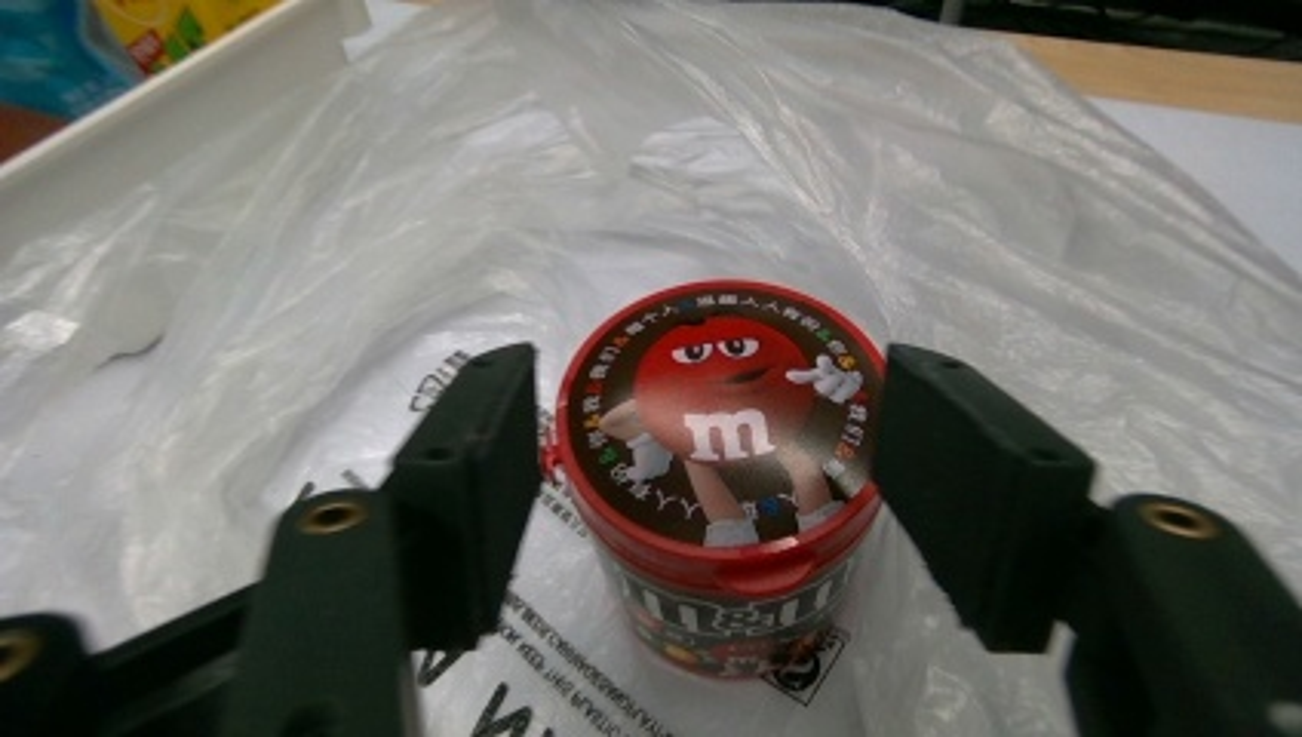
Query: From this photo, how wide is the red candy can? Answer in a sentence.
Result: The width across the red candy can works out to 53 mm.
Query: What's the physical length of the red candy can? Answer in a sentence.
Result: The length of the red candy can is about 89 mm.
